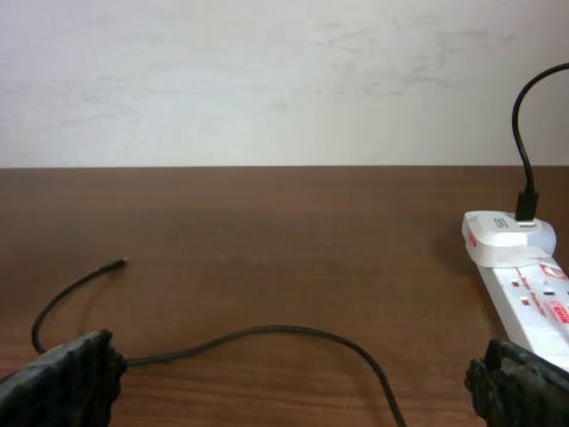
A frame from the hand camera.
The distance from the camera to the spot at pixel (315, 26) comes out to twenty-one inches.
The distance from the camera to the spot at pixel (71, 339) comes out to thirteen inches.
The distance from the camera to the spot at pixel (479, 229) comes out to thirteen inches.
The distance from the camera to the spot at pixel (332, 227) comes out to eighteen inches.
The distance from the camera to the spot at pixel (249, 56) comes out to twenty-two inches.
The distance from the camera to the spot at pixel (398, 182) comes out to twenty-two inches.
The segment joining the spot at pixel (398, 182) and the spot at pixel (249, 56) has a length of eleven inches.
